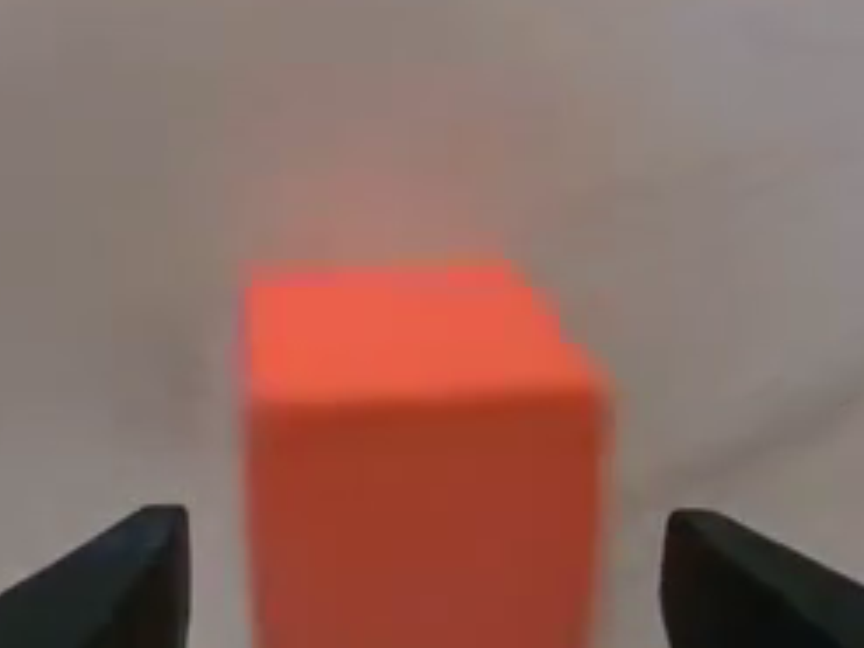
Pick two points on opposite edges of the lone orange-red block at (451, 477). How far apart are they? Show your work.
Physical size ≈ 2.9 cm
Opposite edges: (245, 482), (602, 474)
Size in pixels = √((602 - 245)² + (482 - 474)²) = 357 px
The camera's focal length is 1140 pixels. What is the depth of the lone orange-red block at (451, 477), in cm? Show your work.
Distance from the camera = focal length · physical size / size in pixels = 1140 · 2.9 / 357 = 9.3 cm
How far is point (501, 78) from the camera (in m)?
0.113
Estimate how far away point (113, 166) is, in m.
0.114
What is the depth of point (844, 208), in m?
0.121
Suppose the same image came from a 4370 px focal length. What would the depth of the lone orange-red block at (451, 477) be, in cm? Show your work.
Distance from the camera = focal length · physical size / size in pixels = 4370 · 2.9 / 357 = 35.5 cm
